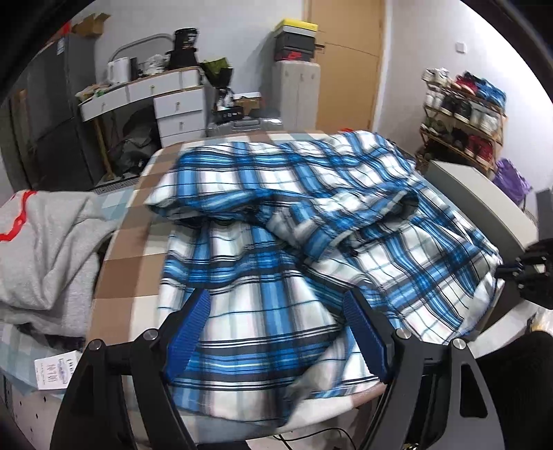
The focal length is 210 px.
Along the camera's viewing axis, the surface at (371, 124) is 1826 mm out.
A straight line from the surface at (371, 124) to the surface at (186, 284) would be 2308 mm long.
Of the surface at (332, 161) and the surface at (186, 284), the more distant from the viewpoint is the surface at (332, 161).
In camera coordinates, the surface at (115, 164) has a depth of 1098 mm.
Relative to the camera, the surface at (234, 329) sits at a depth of 152 mm.
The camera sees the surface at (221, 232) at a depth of 219 mm.
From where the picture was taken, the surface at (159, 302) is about 156 mm away.
